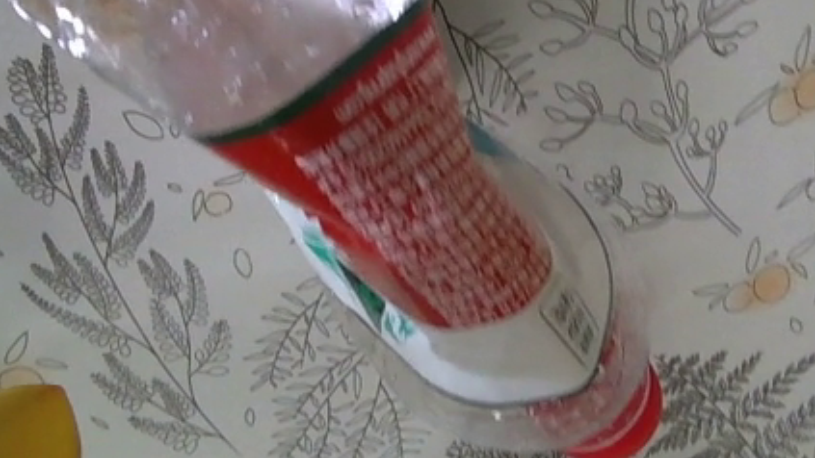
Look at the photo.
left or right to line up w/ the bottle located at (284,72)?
Left.

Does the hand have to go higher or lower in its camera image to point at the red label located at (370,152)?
Up.

